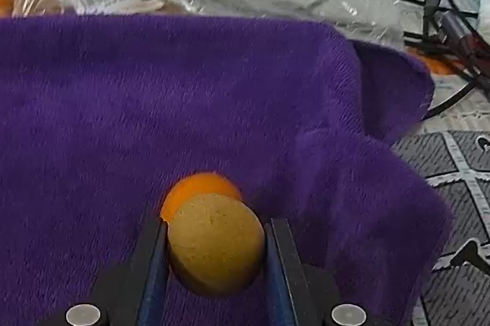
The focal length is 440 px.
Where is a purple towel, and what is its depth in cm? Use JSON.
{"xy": [62, 132], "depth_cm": 21.4}
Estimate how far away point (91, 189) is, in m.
0.19
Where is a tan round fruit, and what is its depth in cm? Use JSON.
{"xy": [215, 242], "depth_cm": 10.1}
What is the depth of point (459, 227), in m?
0.16
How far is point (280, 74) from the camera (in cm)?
21.7
